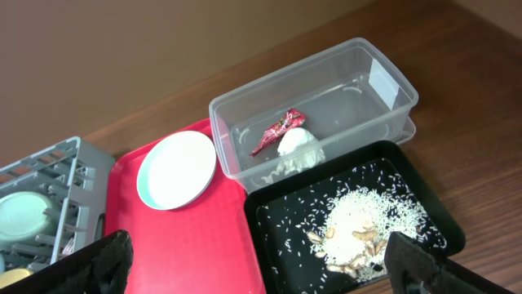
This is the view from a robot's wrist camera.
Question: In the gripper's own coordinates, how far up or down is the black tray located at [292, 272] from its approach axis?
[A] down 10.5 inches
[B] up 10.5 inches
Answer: [A]

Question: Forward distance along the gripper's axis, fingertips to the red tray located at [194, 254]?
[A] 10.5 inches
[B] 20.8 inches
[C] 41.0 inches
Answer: [A]

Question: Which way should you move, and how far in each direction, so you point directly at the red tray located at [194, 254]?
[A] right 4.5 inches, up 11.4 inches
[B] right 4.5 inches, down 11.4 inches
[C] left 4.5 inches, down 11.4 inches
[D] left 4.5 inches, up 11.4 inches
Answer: [C]

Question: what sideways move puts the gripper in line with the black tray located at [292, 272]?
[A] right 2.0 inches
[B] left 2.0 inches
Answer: [A]

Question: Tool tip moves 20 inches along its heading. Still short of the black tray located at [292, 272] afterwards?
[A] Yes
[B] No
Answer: [B]

